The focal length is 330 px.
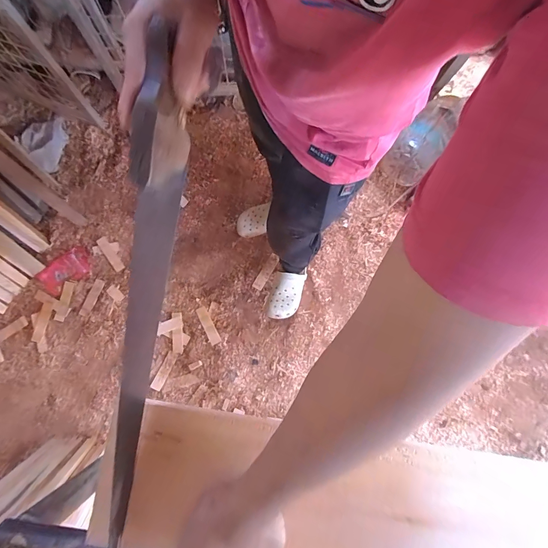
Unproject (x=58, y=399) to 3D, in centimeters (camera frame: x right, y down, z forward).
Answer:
(-76.6, 44.6, 115.1)

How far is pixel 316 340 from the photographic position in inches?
48.24

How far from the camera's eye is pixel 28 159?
118.2 centimetres

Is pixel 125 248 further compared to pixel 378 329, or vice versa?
pixel 125 248

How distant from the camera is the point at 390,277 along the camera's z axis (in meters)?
0.24

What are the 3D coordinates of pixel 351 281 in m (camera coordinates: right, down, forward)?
(0.294, 0.027, 1.263)

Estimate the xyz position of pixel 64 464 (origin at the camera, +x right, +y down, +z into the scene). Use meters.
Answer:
(-0.584, 0.531, 0.904)

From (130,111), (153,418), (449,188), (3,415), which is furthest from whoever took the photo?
(3,415)

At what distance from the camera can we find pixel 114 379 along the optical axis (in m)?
1.14

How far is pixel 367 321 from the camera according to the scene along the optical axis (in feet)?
0.82

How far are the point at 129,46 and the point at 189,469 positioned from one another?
42.5cm

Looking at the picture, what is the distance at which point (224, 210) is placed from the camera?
1284 mm

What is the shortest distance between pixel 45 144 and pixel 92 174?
18.8 cm

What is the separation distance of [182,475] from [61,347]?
3.409 feet

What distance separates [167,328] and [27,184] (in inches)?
28.54

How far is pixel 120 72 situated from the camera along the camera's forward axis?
1.12 metres

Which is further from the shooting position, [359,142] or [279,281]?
[279,281]

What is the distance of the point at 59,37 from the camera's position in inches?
45.34

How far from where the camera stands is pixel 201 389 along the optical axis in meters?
1.16

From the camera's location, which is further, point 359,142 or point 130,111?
point 359,142

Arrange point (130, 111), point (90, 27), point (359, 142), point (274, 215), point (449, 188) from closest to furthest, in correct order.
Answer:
point (449, 188), point (130, 111), point (359, 142), point (274, 215), point (90, 27)

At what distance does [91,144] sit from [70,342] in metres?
0.76

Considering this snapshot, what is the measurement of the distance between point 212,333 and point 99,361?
16.26 inches
